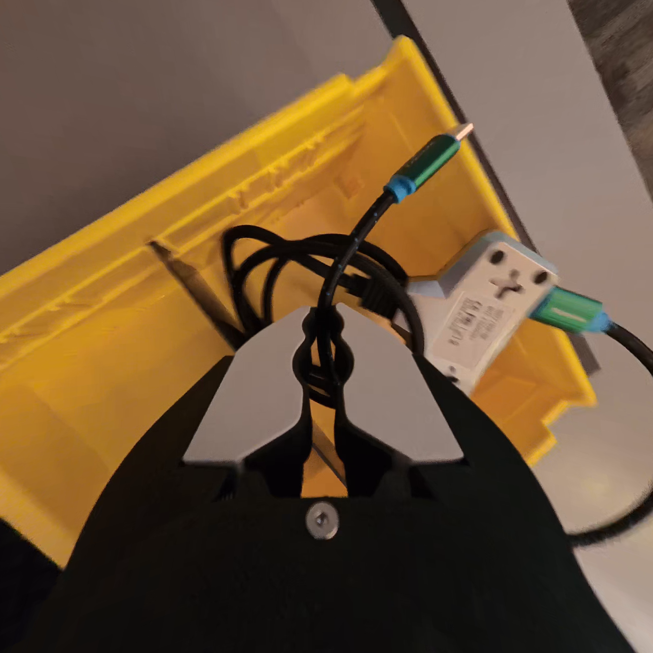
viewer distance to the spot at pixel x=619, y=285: 300 mm
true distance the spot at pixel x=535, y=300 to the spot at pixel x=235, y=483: 150 mm
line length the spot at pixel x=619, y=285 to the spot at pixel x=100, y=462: 499 mm
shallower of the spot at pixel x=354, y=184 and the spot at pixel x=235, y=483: the spot at pixel x=235, y=483
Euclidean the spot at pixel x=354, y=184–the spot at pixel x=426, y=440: 191 mm
